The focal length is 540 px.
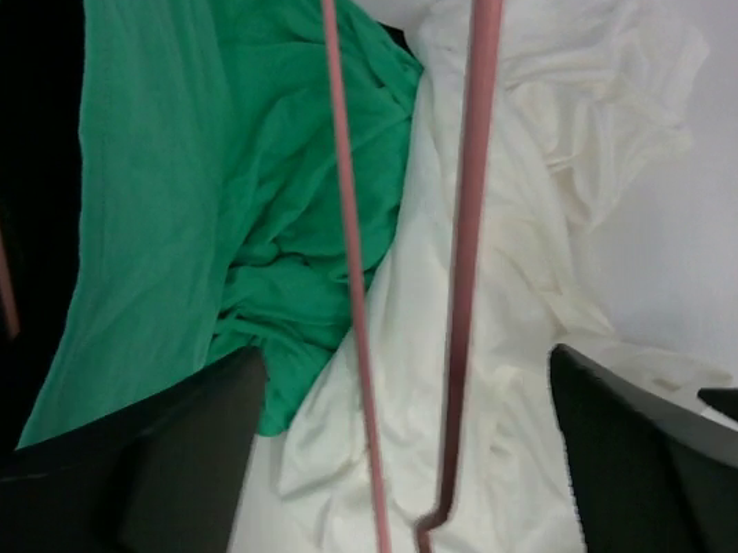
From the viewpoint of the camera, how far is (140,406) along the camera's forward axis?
103mm

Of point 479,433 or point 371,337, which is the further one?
point 479,433

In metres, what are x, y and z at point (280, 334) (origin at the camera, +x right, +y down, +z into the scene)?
(-0.067, 0.044, 0.414)

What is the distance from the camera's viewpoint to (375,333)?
0.398 meters

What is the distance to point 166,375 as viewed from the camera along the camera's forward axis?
21.4 cm

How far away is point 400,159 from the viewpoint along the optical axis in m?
0.398

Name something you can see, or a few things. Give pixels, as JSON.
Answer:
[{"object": "green garment", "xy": [228, 164]}]

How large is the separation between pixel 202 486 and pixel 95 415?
6.6 cm

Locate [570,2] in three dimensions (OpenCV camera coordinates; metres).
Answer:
(0.187, -0.255, 0.492)

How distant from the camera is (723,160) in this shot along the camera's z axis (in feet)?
1.632

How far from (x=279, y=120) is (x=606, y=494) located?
1.178ft

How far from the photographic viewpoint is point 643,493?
0.284 feet

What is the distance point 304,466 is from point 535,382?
8.27 inches

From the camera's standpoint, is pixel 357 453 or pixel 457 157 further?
pixel 357 453

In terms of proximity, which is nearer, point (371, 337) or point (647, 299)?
point (371, 337)

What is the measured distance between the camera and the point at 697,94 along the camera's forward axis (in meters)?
0.500

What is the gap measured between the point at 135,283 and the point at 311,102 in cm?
26.2

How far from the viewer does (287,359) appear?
1.382 ft
